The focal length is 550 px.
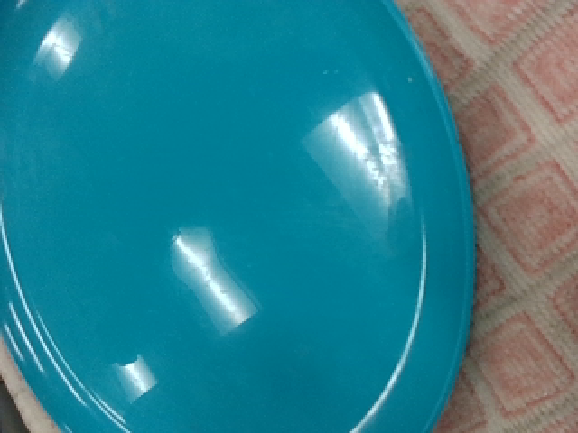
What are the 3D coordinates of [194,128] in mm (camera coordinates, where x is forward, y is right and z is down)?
(150, -28, -24)

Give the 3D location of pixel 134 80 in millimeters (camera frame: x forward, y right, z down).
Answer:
(159, -47, -39)

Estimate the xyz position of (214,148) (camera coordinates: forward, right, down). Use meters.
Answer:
(0.148, -0.023, -0.018)

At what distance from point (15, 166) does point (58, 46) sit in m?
0.05

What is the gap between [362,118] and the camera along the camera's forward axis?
0.410 ft

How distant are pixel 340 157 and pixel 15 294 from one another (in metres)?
0.14

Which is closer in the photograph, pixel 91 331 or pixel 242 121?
pixel 242 121

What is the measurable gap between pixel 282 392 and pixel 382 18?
95mm

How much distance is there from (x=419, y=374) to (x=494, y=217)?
3.8 centimetres

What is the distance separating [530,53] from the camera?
11.0 centimetres

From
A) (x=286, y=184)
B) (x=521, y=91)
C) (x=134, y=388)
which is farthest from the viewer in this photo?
(x=134, y=388)

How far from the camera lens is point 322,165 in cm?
13.3

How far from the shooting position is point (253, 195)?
0.471 ft

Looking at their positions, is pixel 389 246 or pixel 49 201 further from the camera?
pixel 49 201

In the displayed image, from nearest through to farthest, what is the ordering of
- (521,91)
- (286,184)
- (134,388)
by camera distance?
(521,91) < (286,184) < (134,388)

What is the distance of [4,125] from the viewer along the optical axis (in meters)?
0.19

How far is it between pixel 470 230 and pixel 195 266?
3.14 inches

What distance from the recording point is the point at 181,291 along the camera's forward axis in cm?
16.0

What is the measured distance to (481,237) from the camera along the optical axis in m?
0.12

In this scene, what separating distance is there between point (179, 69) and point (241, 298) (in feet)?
0.21

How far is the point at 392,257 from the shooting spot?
12.5 centimetres

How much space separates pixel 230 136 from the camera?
5.70 inches

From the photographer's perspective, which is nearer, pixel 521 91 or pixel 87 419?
pixel 521 91
